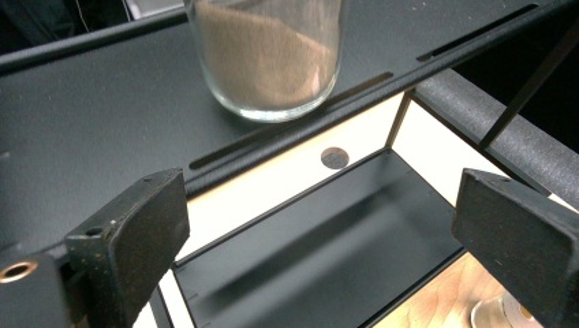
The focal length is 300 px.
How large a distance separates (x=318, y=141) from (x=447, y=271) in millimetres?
274

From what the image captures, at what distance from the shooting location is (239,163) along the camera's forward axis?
5.11 inches

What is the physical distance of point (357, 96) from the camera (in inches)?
6.00

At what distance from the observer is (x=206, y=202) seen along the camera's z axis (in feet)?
1.48

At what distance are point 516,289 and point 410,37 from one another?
16.0 centimetres

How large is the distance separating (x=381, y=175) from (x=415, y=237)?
10.5 cm

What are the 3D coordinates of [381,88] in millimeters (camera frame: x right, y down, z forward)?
(49, -40, 155)

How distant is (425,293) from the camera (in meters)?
0.37

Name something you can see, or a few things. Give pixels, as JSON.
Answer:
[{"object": "jar", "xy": [265, 58]}]

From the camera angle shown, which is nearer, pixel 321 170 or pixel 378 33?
pixel 378 33

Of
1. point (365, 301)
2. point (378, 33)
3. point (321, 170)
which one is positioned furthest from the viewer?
point (321, 170)

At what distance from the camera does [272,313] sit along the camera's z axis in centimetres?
35.1

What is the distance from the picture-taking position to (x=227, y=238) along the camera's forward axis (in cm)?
40.5

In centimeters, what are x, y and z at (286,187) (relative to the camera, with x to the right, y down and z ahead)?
(-0.3, 3.8, 46.5)

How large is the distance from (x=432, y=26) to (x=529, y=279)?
0.577ft

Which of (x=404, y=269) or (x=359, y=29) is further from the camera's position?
(x=404, y=269)

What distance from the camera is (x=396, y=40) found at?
18.5 centimetres

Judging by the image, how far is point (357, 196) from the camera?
44.3 centimetres
